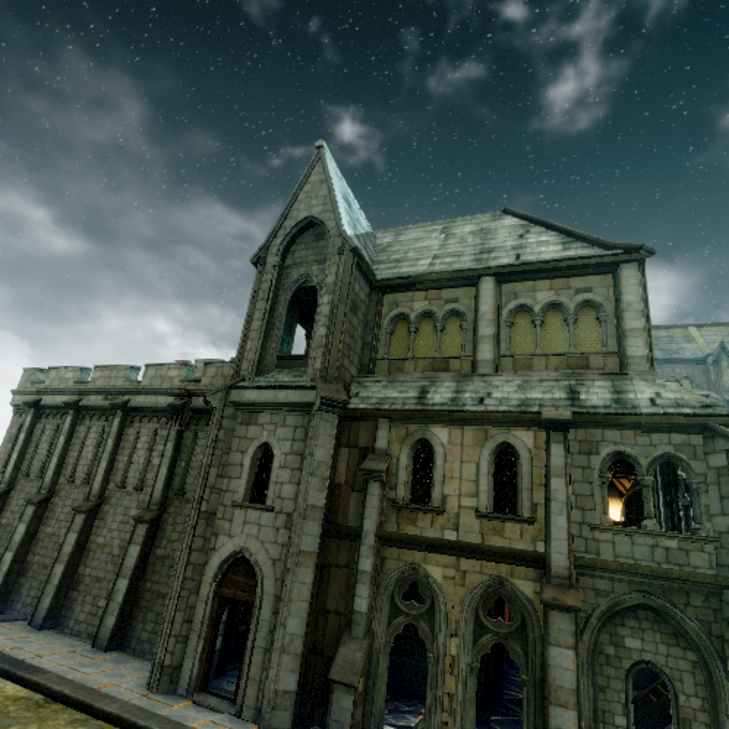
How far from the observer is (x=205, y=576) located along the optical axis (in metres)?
13.8

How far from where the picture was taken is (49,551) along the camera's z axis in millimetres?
19041

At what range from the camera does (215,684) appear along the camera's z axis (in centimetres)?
1411

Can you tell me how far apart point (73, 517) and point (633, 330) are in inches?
846

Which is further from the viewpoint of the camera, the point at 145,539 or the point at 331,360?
the point at 145,539

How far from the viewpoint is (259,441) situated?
14.8 m

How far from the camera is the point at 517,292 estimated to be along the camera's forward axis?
16.1 metres

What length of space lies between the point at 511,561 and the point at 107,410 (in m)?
18.2

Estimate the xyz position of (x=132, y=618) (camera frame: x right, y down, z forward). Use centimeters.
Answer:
(-824, 898, 1630)

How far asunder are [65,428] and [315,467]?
14.9 meters

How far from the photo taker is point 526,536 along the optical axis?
39.5 ft

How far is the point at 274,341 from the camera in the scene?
54.8 ft

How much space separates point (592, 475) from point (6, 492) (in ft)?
80.5

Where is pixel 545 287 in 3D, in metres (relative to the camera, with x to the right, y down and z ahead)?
(5.97, -2.56, 15.82)

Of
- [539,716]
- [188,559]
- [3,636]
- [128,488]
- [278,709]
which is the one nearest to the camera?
[539,716]

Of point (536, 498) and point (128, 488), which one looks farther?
point (128, 488)

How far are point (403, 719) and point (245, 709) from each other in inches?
178

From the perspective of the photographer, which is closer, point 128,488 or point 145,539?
point 145,539

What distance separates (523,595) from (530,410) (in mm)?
4571

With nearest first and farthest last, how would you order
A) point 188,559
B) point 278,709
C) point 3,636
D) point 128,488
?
1. point 278,709
2. point 188,559
3. point 3,636
4. point 128,488

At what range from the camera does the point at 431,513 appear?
12944 millimetres

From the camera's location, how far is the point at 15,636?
1556 cm

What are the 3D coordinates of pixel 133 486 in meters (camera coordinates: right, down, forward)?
(-9.44, 4.98, 18.77)
